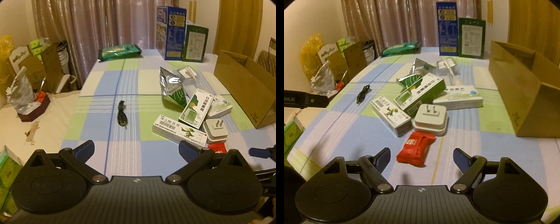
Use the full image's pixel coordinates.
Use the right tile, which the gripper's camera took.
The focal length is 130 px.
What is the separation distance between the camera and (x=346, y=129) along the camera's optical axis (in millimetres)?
278

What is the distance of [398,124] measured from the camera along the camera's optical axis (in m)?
0.239

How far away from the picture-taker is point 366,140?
0.819 feet

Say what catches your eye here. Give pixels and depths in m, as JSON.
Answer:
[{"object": "open cardboard box", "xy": [525, 89], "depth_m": 0.178}, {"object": "red snack packet", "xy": [416, 149], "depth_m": 0.203}, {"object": "white plug adapter", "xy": [431, 119], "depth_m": 0.238}]

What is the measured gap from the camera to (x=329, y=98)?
0.857 metres

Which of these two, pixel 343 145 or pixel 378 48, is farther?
pixel 378 48

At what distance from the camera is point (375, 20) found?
1.193 metres

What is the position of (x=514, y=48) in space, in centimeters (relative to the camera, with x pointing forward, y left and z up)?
(33.3, -34.7, 26.6)

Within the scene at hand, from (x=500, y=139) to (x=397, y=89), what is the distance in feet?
1.036

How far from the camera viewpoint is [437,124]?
9.06 inches

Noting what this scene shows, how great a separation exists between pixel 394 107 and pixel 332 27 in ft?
6.602

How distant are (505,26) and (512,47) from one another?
392 mm

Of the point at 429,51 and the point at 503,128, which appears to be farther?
the point at 429,51

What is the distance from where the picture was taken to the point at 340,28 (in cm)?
131.9

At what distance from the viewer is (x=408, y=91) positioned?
0.294m

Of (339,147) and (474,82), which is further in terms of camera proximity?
(474,82)

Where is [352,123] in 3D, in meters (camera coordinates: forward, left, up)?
(0.291, 0.172, -0.011)

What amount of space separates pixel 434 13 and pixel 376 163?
163.7cm
